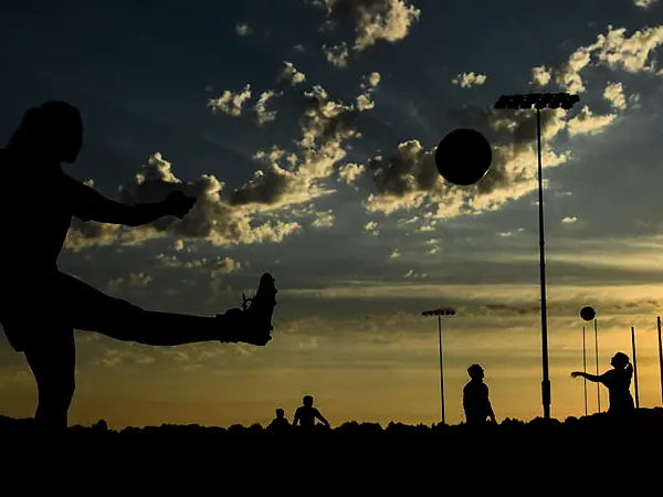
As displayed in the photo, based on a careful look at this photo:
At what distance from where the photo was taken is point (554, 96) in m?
48.5

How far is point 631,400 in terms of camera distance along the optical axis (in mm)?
16163

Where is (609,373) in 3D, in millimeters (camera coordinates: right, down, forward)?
(4148, 1873, 16074)

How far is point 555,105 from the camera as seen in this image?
48.9 meters

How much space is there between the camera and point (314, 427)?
39.6ft

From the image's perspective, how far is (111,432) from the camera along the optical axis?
33.0 ft

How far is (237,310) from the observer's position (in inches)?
296

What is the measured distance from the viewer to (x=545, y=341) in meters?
43.4

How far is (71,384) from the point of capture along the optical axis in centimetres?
661

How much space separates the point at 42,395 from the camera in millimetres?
6516
